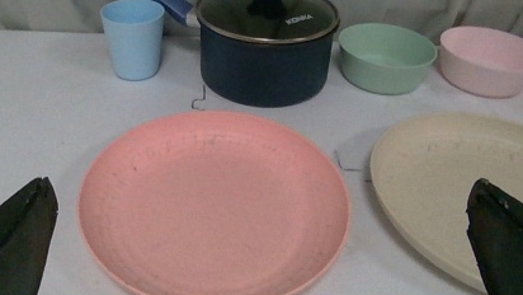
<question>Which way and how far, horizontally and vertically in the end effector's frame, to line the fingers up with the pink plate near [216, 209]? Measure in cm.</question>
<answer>0.1 centimetres right, 25.2 centimetres down.</answer>
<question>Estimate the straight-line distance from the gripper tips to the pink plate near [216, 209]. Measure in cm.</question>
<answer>35.3 centimetres.</answer>
